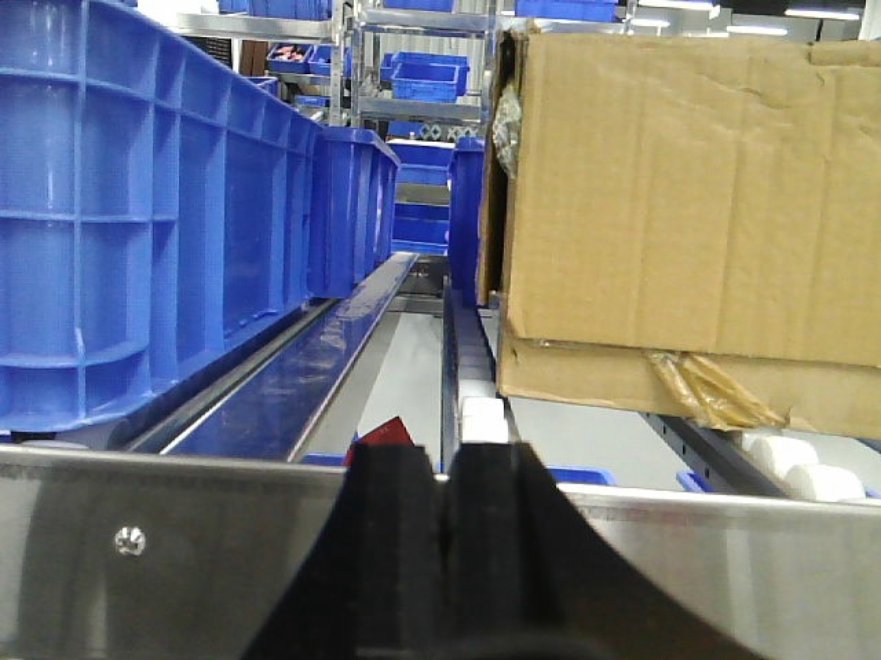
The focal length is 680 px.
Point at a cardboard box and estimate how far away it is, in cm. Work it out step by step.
Location: (688, 193)
Edges: (677, 415), (686, 38)
Size in pixels = √((686 - 677)² + (415 - 38)²) = 377 px
True size ≈ 18.6 cm
Depth = focal length × true size / size in pixels = 680 × 18.6 / 377 = 33.5 cm
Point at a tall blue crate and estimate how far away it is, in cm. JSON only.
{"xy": [139, 206], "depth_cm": 28.3}
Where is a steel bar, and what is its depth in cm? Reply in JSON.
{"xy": [167, 552], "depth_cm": 20.4}
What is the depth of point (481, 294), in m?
0.394
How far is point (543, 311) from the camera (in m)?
0.357
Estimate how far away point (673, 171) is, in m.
0.340
